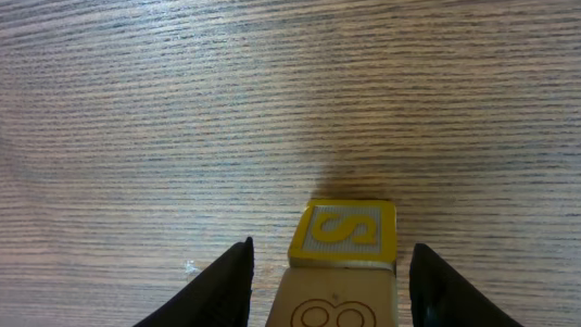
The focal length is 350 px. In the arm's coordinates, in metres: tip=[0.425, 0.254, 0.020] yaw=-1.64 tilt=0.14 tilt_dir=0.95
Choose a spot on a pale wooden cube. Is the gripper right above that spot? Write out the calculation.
Pale wooden cube: at (328, 298)
Where the gripper would land: (330, 259)
Error right in the picture ≈ 0.001 m
Error up in the picture ≈ -0.002 m
Picture right, in the arm's axes = (cos(yaw), sin(yaw)) = (cos(-1.64), sin(-1.64)) = (-0.069, -0.998)
Picture up, in the arm's axes = (-sin(yaw), cos(yaw)) = (0.998, -0.069)
Move = error right · picture right + error up · picture up = 0.001 · (-0.069, -0.998) + (-0.002) · (0.998, -0.069) = (-0.002, -0.001) m
Goal = tip + move = (0.425, 0.254) + (-0.002, -0.001) = (0.423, 0.253) m
Length of the move = √((-0.002)² + (-0.001)²) = 0.002 m
Lined up (within 0.02 m)? 0.002 < 0.02, so yes
